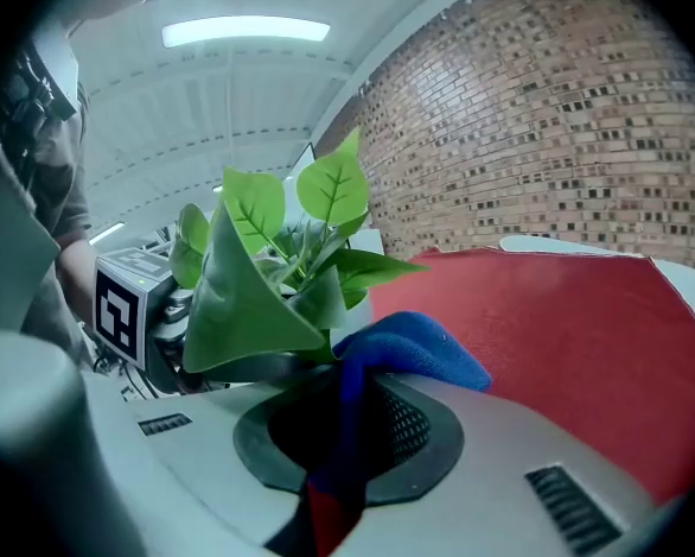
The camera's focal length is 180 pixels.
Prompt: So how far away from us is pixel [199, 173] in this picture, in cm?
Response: approx. 315.0cm

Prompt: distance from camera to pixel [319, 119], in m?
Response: approx. 2.839m

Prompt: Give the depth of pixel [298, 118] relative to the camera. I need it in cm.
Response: approx. 264.8cm

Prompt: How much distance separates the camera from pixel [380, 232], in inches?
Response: approx. 92.9in

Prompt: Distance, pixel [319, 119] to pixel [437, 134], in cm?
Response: approx. 283.6cm

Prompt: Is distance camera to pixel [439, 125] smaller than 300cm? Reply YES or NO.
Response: YES

